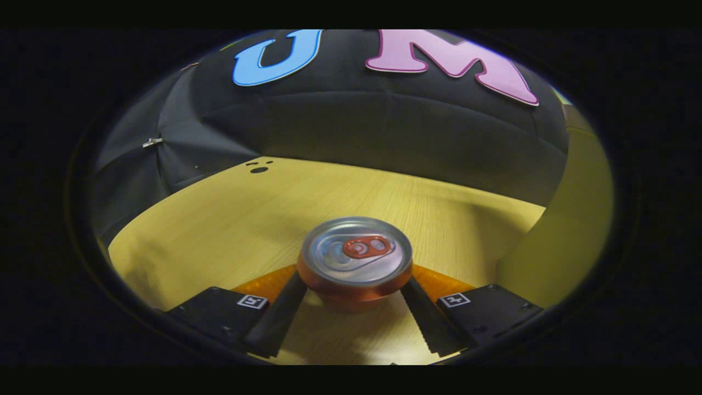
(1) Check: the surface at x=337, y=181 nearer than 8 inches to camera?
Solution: no
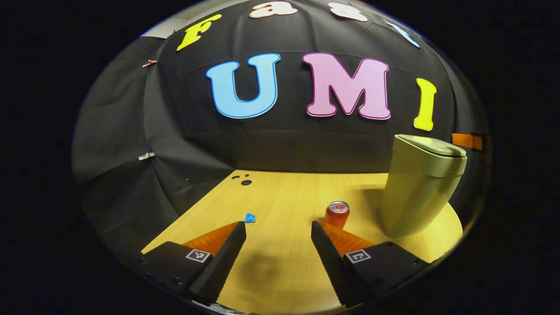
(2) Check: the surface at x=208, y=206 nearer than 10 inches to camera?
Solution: no
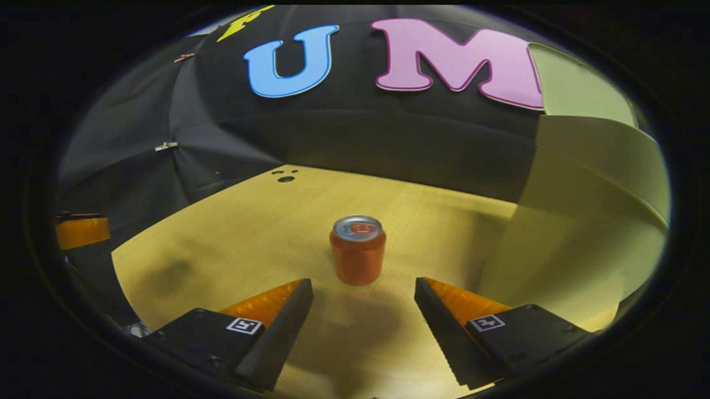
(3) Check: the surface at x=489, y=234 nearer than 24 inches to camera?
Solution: yes
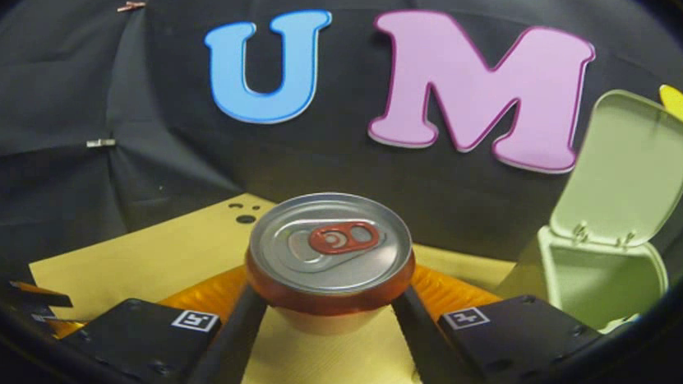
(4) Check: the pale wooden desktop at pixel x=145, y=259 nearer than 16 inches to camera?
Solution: no
